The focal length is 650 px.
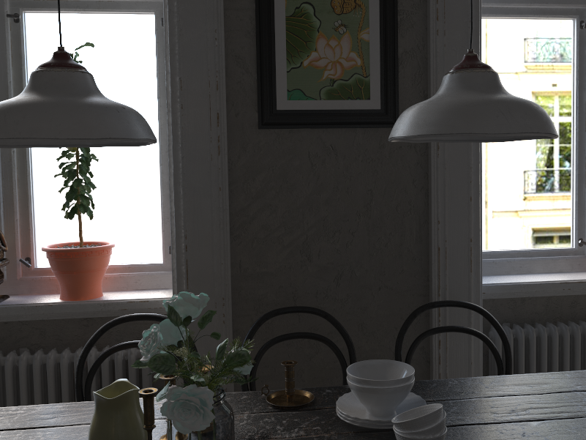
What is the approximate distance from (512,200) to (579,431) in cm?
524

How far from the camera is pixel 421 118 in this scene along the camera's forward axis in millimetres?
1361

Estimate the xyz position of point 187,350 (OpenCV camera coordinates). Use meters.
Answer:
(-0.22, 0.27, 1.37)

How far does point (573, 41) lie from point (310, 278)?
1643mm

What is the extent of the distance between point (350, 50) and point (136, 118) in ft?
3.96

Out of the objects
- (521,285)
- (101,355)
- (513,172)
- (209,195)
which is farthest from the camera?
(513,172)

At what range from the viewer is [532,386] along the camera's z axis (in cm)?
193

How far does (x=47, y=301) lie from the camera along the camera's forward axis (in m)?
2.52

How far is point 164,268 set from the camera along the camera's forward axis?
2752 millimetres

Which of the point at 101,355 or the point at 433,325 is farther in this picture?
the point at 433,325

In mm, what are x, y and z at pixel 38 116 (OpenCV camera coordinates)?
(-471, -192, 1223)

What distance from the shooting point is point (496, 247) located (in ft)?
21.5

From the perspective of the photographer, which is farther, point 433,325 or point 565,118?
point 565,118

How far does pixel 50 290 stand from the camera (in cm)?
269

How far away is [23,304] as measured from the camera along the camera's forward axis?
2494 millimetres

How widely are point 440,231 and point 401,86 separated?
0.56 metres

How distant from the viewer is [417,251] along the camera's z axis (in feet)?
7.99

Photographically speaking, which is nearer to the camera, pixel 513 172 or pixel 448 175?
pixel 448 175

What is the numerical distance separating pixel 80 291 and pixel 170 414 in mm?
1457

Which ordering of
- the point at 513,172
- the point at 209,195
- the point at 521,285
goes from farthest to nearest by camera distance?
the point at 513,172 > the point at 521,285 > the point at 209,195

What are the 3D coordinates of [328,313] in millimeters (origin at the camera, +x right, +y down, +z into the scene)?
(126, 326, 2262)

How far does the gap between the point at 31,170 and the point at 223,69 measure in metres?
0.98

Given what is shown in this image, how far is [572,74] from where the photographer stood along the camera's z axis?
2.88 meters
